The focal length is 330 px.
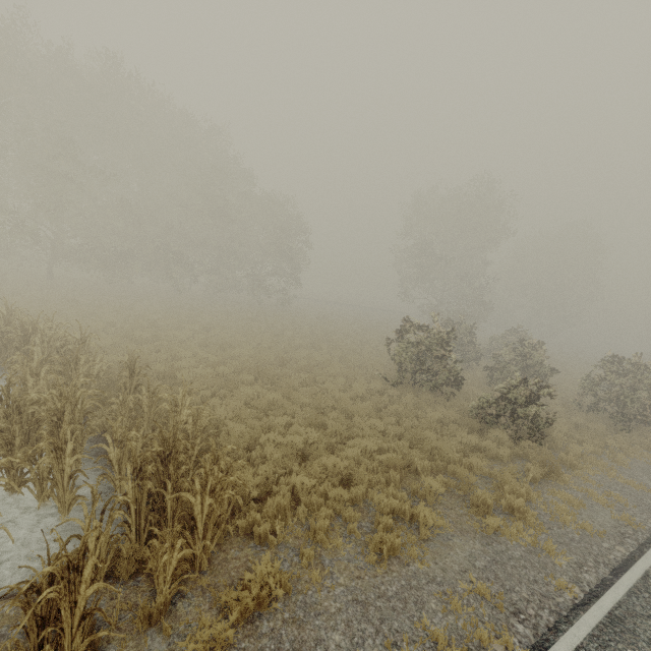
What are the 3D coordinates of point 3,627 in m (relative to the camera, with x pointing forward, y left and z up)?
(3.81, 3.77, -3.53)

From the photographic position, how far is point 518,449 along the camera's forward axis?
10969 millimetres

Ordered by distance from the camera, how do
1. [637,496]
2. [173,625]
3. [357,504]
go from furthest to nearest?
[637,496] > [357,504] > [173,625]

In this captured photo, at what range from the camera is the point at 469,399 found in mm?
15875

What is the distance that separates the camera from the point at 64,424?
540 centimetres

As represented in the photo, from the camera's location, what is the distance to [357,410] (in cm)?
1114

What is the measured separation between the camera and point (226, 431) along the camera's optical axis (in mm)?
8852

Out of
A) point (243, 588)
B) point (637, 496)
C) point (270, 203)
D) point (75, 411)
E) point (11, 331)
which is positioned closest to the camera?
point (243, 588)

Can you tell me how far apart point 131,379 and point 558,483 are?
1250 centimetres

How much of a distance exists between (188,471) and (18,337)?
7.90 metres

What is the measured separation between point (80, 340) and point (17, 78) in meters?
21.6

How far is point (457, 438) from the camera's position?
10.7 meters

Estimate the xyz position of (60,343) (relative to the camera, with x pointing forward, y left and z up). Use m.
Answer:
(9.87, 8.03, -0.54)

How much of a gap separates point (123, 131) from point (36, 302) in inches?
625

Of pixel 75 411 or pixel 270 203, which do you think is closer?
pixel 75 411

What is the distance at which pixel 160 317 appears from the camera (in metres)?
20.3

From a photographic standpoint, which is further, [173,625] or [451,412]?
[451,412]

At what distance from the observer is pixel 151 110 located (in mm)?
27656

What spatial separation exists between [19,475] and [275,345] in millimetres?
13150

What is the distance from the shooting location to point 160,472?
5676 millimetres

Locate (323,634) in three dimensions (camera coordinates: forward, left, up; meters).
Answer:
(4.32, 0.02, -4.10)

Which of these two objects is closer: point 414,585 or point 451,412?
point 414,585
